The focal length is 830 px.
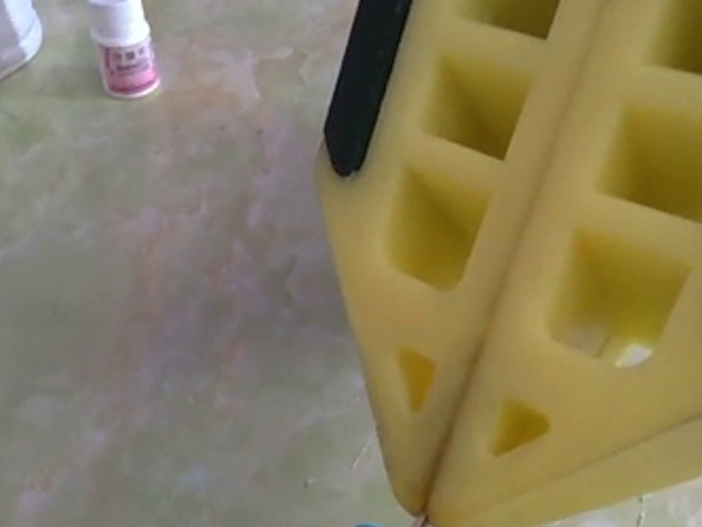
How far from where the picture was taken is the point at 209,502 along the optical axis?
0.878 ft

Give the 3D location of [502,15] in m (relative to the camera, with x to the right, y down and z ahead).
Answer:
(0.015, -0.024, 0.083)

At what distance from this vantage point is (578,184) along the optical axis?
0.233 feet

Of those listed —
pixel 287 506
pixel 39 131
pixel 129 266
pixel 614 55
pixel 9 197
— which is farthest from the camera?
pixel 39 131

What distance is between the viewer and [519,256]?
74 mm

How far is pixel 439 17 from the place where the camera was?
8.0cm

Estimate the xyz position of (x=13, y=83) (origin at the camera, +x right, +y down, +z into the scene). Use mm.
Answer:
(-177, -94, 444)

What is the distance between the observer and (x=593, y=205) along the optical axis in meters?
0.070

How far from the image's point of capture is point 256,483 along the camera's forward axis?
27.3 cm

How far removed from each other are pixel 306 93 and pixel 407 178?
1.187 ft

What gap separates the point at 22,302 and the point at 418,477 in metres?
0.288

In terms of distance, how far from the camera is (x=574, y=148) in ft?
0.234

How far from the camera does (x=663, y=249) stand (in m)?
0.067

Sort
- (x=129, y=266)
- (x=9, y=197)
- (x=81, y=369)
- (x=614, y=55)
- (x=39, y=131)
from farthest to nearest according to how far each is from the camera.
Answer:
(x=39, y=131) → (x=9, y=197) → (x=129, y=266) → (x=81, y=369) → (x=614, y=55)

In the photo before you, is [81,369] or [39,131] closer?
[81,369]

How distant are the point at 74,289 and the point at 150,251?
0.035 meters

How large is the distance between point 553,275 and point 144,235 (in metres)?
0.307

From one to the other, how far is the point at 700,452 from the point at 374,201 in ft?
0.127

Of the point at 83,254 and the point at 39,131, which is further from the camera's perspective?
the point at 39,131

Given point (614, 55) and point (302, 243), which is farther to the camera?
point (302, 243)

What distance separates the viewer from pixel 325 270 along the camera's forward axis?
0.343 meters

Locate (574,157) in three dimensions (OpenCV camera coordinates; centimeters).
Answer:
(1.9, -0.9, 7.1)

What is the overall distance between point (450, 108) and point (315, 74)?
37.4 centimetres
